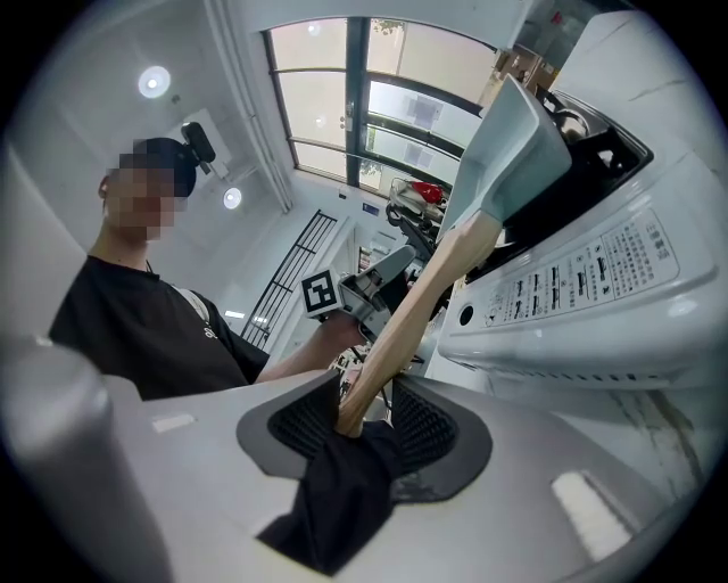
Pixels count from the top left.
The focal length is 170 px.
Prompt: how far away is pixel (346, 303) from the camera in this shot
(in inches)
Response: 8.9

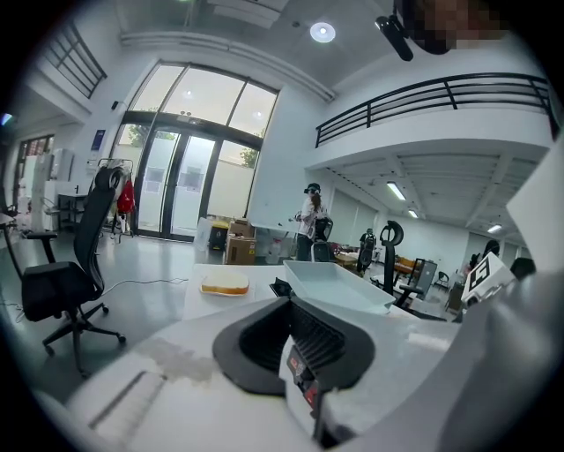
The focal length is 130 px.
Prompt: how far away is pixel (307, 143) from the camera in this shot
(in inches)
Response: 118.8

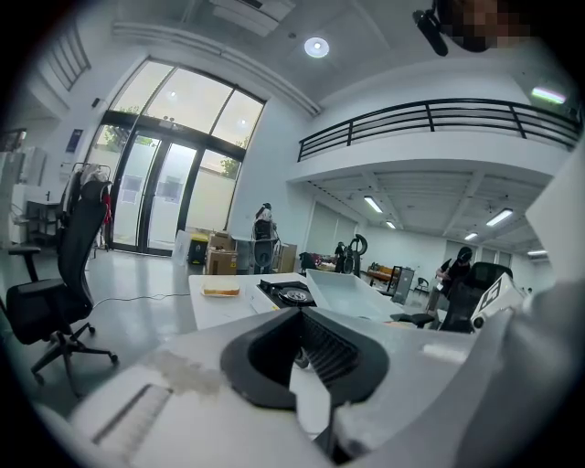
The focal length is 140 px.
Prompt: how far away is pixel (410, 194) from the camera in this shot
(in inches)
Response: 101.0

